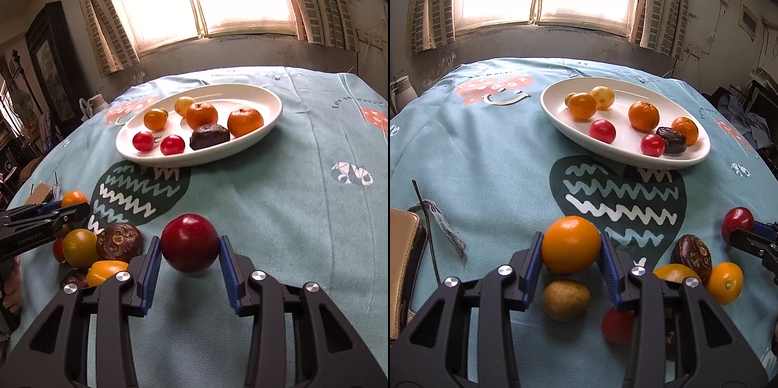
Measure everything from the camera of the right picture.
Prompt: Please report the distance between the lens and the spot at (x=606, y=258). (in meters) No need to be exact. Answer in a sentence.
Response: The photo places the spot at (x=606, y=258) at a depth of 0.10 m.

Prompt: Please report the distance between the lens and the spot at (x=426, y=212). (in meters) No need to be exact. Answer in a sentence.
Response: The photo places the spot at (x=426, y=212) at a depth of 0.12 m.

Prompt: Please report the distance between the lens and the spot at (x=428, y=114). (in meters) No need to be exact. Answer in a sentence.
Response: The photo places the spot at (x=428, y=114) at a depth of 0.19 m.

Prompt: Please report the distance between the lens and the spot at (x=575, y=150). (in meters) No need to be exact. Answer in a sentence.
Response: The photo places the spot at (x=575, y=150) at a depth of 0.20 m.

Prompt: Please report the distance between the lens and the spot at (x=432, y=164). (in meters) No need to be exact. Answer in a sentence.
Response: The photo places the spot at (x=432, y=164) at a depth of 0.14 m.

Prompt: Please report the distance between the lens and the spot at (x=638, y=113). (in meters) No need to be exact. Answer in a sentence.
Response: The photo places the spot at (x=638, y=113) at a depth of 0.22 m.

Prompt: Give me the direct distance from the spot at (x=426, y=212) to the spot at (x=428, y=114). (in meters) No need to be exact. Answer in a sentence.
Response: The spot at (x=426, y=212) and the spot at (x=428, y=114) sit about 0.19 m from each other.

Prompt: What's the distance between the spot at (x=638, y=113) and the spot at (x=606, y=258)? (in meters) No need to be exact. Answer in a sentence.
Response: The real-world distance between the spot at (x=638, y=113) and the spot at (x=606, y=258) is approximately 0.20 m.

